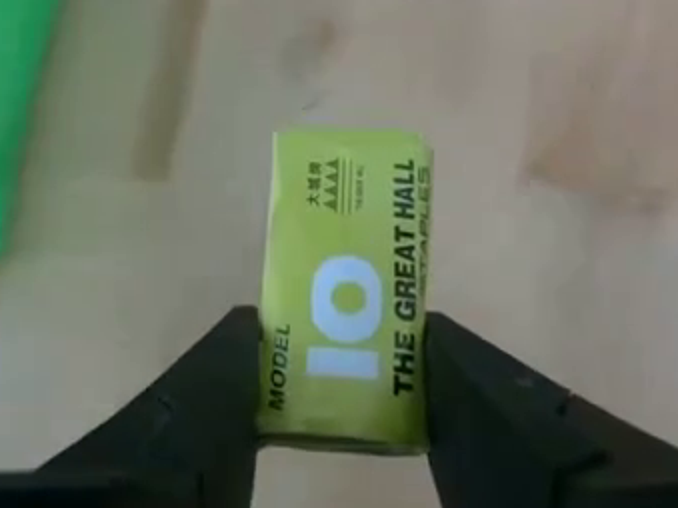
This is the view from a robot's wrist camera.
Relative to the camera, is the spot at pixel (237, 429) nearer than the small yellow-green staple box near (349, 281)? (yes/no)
Yes
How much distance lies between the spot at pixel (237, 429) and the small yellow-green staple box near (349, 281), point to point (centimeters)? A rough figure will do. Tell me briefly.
Roughly 3 cm in a straight line.
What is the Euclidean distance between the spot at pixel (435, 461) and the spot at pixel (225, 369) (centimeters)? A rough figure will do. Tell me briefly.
Around 4 cm.
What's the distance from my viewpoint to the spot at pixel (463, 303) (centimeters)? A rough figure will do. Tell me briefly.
Estimated at 20 cm.
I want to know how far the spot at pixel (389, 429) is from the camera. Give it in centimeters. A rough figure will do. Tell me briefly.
Approximately 10 cm.
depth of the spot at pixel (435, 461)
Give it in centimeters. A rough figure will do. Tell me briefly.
It's about 10 cm away.
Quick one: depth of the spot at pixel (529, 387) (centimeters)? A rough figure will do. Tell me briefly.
Maybe 8 cm.
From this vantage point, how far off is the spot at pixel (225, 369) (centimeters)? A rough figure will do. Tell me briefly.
It's 8 cm away.
